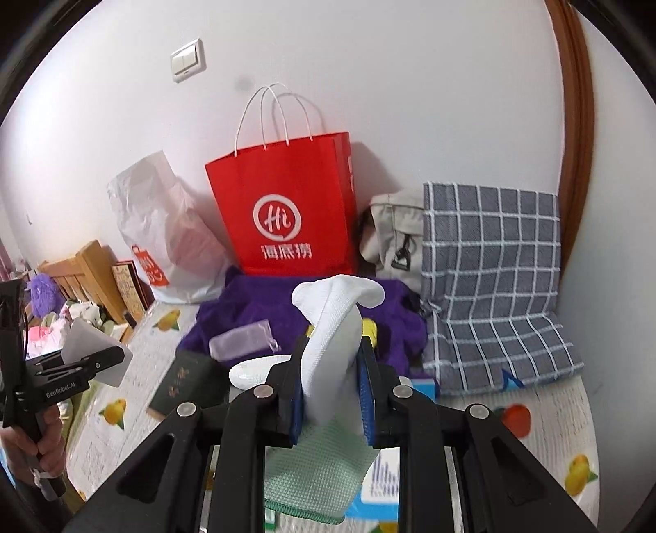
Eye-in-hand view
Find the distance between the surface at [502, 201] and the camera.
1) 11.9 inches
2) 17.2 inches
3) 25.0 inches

1

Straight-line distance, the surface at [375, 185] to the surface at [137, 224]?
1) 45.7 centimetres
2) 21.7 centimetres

1

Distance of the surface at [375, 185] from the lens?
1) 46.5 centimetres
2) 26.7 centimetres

1

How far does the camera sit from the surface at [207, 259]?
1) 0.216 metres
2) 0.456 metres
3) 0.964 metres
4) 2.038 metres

2

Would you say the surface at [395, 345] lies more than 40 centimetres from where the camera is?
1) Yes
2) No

2

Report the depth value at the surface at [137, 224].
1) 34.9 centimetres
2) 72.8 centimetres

1

